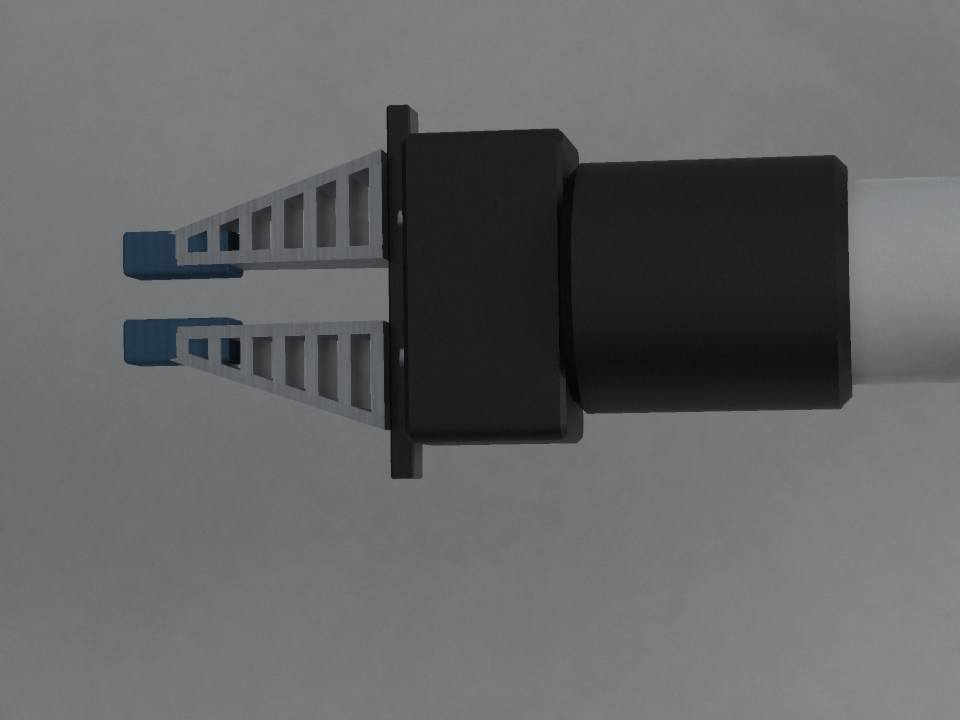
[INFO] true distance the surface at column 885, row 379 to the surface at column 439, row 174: 120 mm
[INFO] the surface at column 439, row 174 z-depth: 652 mm
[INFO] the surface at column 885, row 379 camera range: 650 mm
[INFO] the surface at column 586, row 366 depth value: 641 mm
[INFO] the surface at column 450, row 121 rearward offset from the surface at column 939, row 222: 293 mm
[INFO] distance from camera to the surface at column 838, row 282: 627 mm
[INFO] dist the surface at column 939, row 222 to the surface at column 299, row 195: 158 mm
